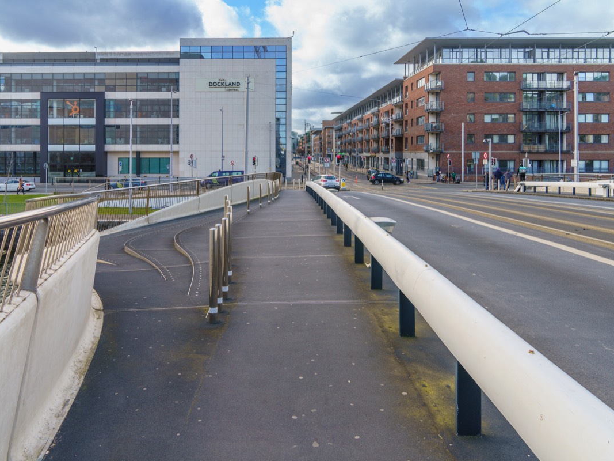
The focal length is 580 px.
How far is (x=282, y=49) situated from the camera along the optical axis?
256 feet

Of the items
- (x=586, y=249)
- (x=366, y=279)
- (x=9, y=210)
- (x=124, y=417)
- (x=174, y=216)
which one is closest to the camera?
(x=124, y=417)

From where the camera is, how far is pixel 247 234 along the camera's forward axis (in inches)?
507

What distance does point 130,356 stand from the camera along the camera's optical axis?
511 cm

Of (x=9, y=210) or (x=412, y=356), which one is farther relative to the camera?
(x=9, y=210)

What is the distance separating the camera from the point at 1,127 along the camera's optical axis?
75.0 meters

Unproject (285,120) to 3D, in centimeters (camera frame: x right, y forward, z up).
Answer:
(-302, 7984, 1510)

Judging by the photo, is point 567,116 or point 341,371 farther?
point 567,116

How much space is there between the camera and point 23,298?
3.60 m

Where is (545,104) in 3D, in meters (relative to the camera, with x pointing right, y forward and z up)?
(31.53, 77.34, 16.65)

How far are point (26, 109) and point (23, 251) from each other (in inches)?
3174

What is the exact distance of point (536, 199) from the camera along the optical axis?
24.1 metres

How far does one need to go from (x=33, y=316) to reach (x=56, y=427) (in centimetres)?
76

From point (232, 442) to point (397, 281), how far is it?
2.27m

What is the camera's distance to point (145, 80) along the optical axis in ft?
246

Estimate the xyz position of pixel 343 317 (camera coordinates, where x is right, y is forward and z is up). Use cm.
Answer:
(38, 605, -91)

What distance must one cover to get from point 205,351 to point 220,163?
70.6 m

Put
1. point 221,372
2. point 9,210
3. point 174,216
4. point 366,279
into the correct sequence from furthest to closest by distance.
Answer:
point 9,210 > point 174,216 > point 366,279 > point 221,372

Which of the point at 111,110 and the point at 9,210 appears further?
the point at 111,110

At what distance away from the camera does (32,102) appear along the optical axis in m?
74.7

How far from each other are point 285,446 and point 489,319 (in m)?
1.40

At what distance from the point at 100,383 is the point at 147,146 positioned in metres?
73.3

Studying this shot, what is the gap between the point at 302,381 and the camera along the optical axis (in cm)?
439
